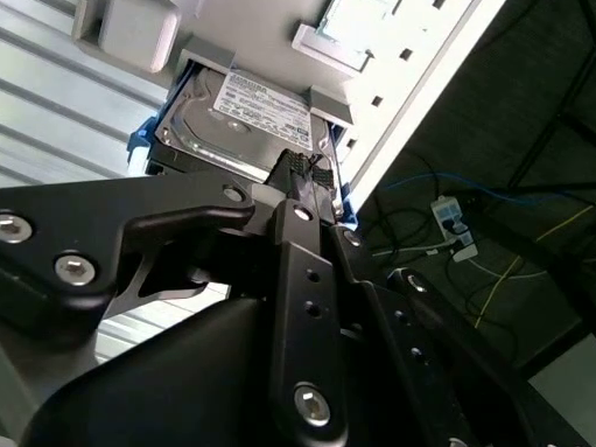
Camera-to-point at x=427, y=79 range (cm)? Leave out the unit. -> 34.8
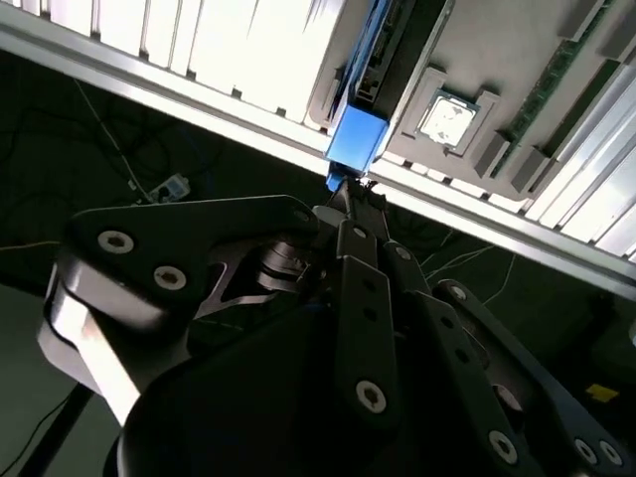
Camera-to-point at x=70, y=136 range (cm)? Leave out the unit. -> 120.6
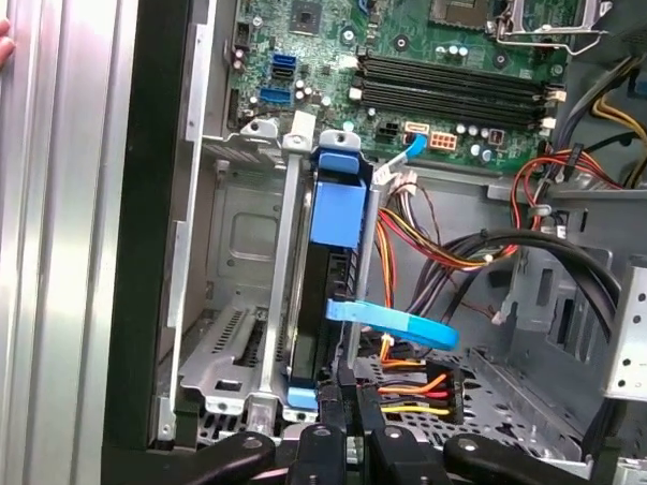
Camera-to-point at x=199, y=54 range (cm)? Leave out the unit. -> 16.4
